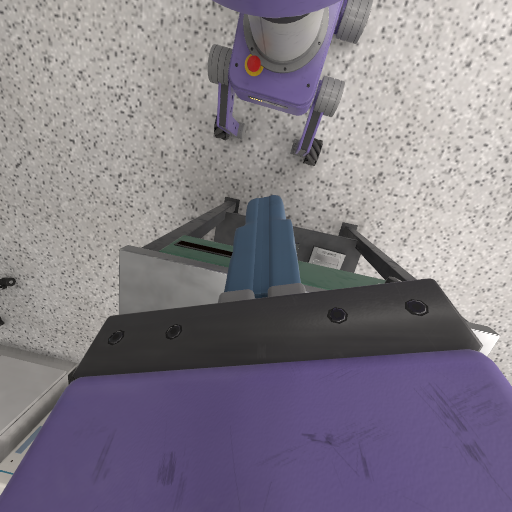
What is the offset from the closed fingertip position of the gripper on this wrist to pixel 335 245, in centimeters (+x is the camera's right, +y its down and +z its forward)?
(29.0, -1.5, 77.1)

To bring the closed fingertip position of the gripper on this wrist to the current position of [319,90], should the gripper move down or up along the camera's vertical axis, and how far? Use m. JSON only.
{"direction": "up", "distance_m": 0.424}

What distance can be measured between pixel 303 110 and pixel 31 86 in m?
1.198

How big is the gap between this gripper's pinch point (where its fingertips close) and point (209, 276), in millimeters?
256

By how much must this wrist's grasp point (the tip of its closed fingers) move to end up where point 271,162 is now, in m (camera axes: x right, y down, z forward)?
(0.059, -0.375, 0.901)

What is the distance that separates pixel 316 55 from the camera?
1.941ft

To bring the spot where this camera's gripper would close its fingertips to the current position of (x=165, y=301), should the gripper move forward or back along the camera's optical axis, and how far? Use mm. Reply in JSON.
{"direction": "forward", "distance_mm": 260}

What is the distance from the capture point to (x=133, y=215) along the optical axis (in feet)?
3.922

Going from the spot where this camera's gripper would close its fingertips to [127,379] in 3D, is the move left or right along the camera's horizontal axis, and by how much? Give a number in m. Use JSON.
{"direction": "left", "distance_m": 0.038}

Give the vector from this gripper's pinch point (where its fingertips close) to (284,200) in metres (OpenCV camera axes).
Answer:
(0.119, -0.223, 0.947)

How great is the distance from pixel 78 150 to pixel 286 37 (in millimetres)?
1078

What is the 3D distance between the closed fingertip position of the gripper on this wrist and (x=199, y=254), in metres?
0.300

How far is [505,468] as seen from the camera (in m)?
0.034

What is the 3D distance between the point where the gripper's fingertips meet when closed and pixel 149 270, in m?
0.305

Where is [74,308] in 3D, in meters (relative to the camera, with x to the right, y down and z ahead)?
(-1.042, 0.302, 1.417)

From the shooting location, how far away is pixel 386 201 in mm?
1056

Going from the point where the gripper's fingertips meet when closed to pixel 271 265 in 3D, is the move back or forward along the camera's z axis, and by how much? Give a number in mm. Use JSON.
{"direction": "back", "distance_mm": 58}

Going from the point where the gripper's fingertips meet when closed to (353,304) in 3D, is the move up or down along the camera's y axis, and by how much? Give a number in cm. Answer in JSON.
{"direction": "down", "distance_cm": 3.6}

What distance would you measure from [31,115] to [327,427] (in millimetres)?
1594

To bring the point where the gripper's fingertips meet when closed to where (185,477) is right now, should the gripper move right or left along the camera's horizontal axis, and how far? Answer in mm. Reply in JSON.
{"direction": "left", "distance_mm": 19}
